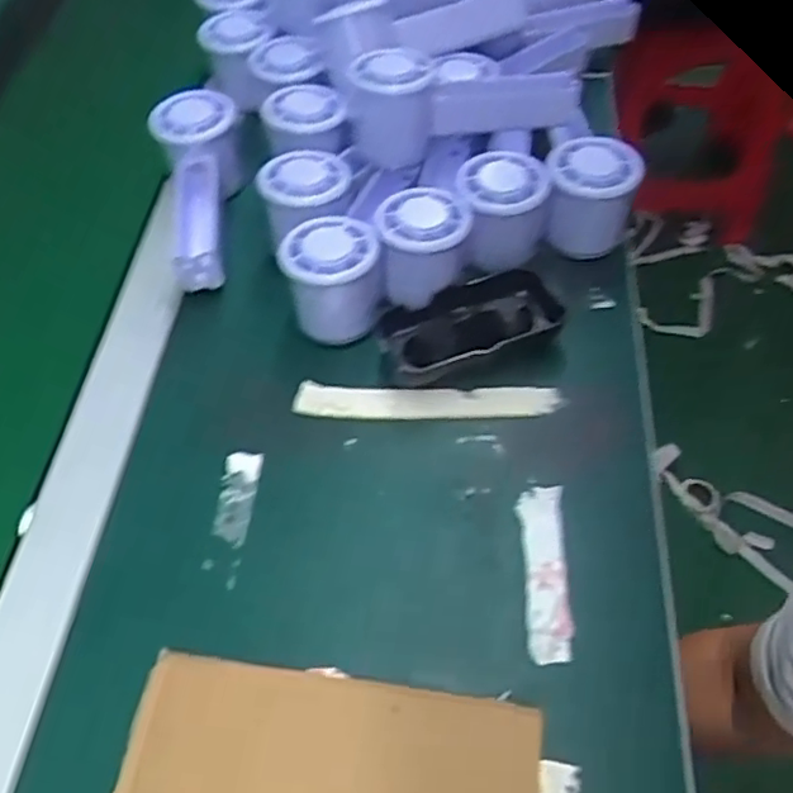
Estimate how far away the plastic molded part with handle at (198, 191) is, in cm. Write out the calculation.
Edge pixels: (185, 89), (221, 287)
Actual span ≈ 13.9 cm
Span in pixels = √((221 − 185)² + (287 − 89)²) = 201 px
Focal length ≈ 770 px
Distance from the camera = focal length × actual span / span in pixels = 770 × 13.9 / 201 = 53.2 cm
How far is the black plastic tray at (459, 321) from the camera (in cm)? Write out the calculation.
Edge pixels: (381, 371), (562, 304)
Actual span ≈ 11.8 cm
Span in pixels = √((562 − 381)² + (371 − 304)²) = 193 px
Distance from the camera = focal length × actual span / span in pixels = 770 × 11.8 / 193 = 47.1 cm
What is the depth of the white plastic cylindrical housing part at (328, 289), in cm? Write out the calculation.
Edge pixels: (329, 216), (329, 345)
Actual span ≈ 7.8 cm
Span in pixels = 345 − 216 = 129 px
Distance from the camera = focal length × actual span / span in pixels = 770 × 7.8 / 129 = 46.6 cm
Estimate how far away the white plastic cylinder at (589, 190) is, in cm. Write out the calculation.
Edge pixels: (594, 136), (594, 259)
Actual span ≈ 8.0 cm
Span in pixels = 259 − 136 = 123 px
Distance from the camera = focal length × actual span / span in pixels = 770 × 8.0 / 123 = 50.1 cm
